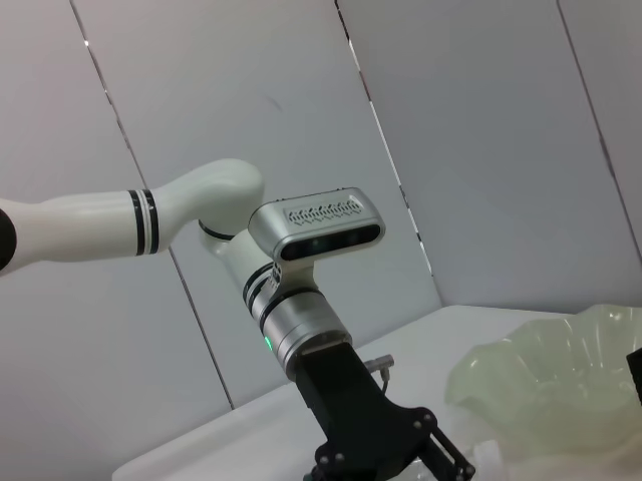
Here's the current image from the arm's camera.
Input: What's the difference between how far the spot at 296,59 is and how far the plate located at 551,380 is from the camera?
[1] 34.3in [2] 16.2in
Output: 2
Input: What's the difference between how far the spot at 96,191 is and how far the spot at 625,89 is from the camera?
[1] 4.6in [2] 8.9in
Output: 2
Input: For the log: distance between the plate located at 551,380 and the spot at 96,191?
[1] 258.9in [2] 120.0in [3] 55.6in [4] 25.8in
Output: 4
